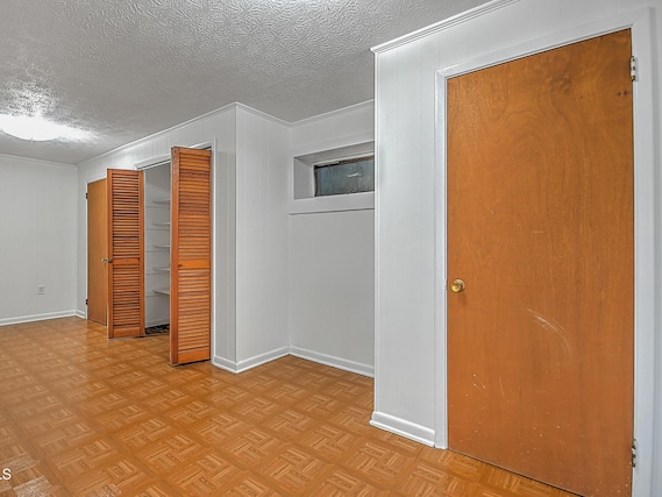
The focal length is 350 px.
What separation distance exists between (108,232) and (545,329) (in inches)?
177

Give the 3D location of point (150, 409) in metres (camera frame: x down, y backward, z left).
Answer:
(1.13, -2.47, 1.27)

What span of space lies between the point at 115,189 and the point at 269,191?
83.3 inches

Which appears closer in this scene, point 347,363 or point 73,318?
point 347,363

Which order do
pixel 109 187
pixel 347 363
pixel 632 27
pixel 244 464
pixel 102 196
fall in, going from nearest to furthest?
pixel 632 27, pixel 244 464, pixel 347 363, pixel 109 187, pixel 102 196

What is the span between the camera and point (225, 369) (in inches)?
128

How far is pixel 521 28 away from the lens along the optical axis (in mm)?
1795

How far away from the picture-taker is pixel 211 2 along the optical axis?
5.92 ft

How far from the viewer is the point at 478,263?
193cm

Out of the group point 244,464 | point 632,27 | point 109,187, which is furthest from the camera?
point 109,187

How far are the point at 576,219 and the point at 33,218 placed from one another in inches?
256

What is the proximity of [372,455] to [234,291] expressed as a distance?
1.85 m

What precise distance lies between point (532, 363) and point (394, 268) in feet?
2.85

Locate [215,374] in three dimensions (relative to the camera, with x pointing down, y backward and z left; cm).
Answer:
(112, -315, 103)

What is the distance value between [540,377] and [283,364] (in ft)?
7.45

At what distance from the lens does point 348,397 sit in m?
2.70

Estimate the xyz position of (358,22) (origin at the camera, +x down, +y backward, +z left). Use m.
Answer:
(-1.27, -2.00, -0.15)

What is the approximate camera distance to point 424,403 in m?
2.11

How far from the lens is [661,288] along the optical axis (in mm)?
1485

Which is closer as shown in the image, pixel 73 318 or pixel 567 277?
pixel 567 277

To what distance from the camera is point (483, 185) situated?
1.91 metres

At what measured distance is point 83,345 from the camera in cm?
396

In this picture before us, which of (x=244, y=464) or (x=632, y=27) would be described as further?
(x=244, y=464)
